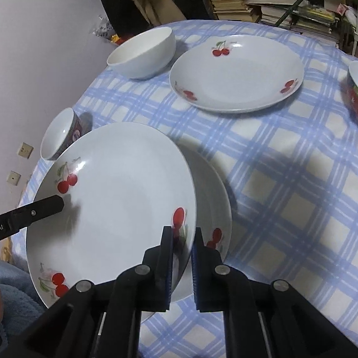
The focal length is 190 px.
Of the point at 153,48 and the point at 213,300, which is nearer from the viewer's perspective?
the point at 213,300

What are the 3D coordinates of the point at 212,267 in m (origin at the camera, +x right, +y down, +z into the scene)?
(0.016, 0.041, 0.081)

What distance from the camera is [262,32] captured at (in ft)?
0.848

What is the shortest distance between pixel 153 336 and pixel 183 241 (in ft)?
0.565

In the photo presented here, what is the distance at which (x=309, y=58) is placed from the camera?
0.661ft

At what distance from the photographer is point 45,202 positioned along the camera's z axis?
0.159 meters

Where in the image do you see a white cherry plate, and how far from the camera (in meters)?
(118,207), 0.166 meters

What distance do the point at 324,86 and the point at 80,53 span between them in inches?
49.16

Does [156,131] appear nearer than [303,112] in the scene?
Yes

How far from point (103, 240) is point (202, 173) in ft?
0.383

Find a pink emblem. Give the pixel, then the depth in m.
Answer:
[77, 133], 0.310 m

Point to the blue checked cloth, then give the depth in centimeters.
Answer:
(321, 195), 15.3 centimeters

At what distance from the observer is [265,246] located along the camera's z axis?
0.536ft

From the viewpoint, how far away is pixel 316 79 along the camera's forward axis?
188mm

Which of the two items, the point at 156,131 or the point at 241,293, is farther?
the point at 156,131

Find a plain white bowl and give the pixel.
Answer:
[144,53]

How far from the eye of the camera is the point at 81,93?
3.436 ft

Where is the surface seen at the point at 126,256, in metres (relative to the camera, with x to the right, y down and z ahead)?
(-0.045, 0.064, 0.147)

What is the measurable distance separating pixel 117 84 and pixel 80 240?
0.318m

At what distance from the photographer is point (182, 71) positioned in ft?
0.842

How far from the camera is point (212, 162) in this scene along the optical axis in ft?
0.698
